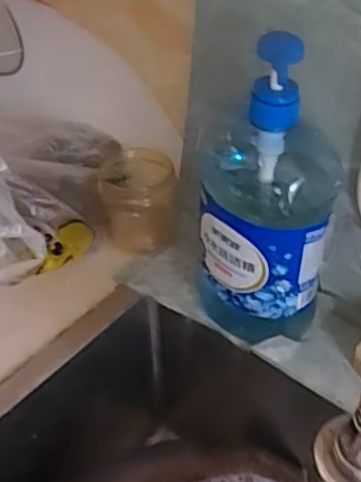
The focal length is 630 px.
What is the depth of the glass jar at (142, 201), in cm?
61.2
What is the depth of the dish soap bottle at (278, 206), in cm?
50.1
